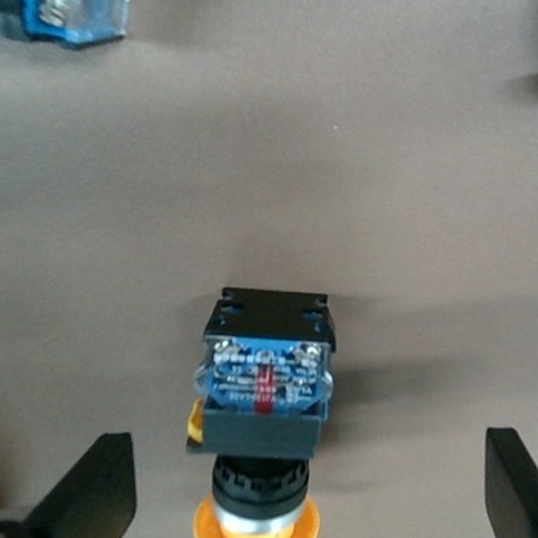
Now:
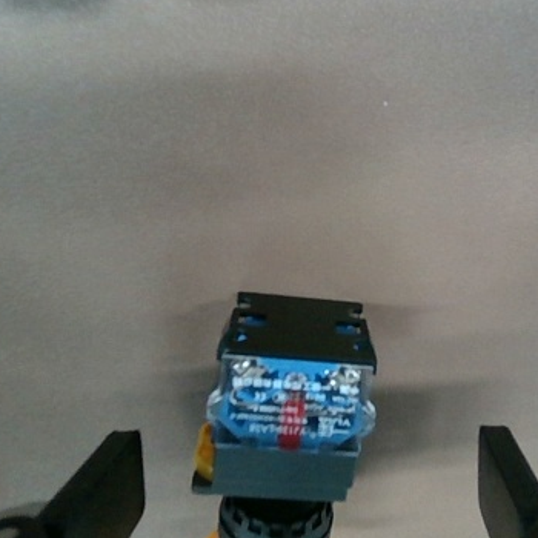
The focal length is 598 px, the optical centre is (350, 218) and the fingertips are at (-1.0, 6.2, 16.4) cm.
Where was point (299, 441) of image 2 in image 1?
[271, 407]
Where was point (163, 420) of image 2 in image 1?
[165, 396]
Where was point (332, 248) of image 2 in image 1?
[299, 248]
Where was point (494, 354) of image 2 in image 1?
[447, 334]
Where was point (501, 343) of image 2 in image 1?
[453, 325]
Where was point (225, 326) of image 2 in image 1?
[210, 314]
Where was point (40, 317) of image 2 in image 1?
[62, 312]
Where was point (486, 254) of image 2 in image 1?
[431, 249]
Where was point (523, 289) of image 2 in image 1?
[467, 279]
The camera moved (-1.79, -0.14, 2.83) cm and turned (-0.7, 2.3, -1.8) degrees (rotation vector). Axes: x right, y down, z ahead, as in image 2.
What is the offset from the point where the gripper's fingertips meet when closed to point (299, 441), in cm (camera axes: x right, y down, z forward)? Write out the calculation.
Same point in image 1: (271, 407)
Lens distortion: small
Without the rotation = (271, 407) rotated by (0.7, -2.3, 1.8) degrees = (241, 397)
Disparity in x = 241 - 299 = -58 px
Pixels from centre = 241 - 350 = -109 px
Depth = (focal length * move right - pixels from centre * move ahead) / disparity = (598 * (-1.79) - (-109) * 2.83) / (-58) = (-1070.42 - (-308.47)) / (-58) = -761.95 / (-58) = 13.1 cm
Right of the camera = (x - centre x) * depth / focal length = (299 - 350) * 13.1 / 598 = -1.1 cm
Down from the camera = (y - centre y) * depth / focal length = (441 - 218) * 13.1 / 598 = 4.9 cm
From the fingertips = (right, down, depth) - fingertips = (-1.1, 4.9, 13.1) - (-1.0, 6.2, 16.4) = (-0.1, -1.3, -3.3) cm
If I closed now, would that point be between the fingertips? maybe
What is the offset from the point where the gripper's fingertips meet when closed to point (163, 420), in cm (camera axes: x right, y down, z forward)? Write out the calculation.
Same point in image 1: (165, 396)
Lens distortion: small
Without the rotation = (165, 396) rotated by (0.7, -2.3, 1.8) degrees = (134, 384)
Disparity in y = 384 - 420 = -36 px
Pixels from centre = 384 - 218 = 166 px
Depth = (focal length * move down - pixels from centre * move ahead) / disparity = (598 * (-0.14) - 166 * 2.83) / (-36) = (-83.72 - 469.78) / (-36) = -553.5 / (-36) = 15.4 cm
Right of the camera = (x - centre x) * depth / focal length = (163 - 350) * 15.4 / 598 = -4.8 cm
Down from the camera = (y - centre y) * depth / focal length = (420 - 218) * 15.4 / 598 = 5.2 cm
From the fingertips = (right, down, depth) - fingertips = (-4.8, 5.2, 15.4) - (-1.0, 6.2, 16.4) = (-3.8, -1.0, -1.0) cm
If I closed now, would that point be between the fingertips? maybe
